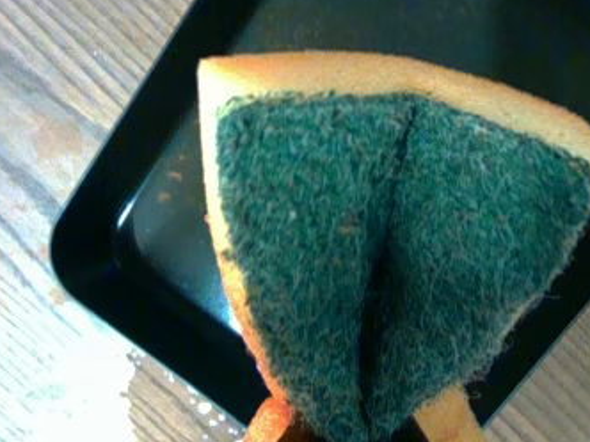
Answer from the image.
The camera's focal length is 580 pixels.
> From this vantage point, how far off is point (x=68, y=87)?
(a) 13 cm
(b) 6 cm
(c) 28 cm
c
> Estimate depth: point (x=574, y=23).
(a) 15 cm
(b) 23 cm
b
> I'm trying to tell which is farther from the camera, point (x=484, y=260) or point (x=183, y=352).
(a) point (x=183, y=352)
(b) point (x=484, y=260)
a
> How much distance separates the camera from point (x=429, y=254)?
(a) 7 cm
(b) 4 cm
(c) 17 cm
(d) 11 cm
a
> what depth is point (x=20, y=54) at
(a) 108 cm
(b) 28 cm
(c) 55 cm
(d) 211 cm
b
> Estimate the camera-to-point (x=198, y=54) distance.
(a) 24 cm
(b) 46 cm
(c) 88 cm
a
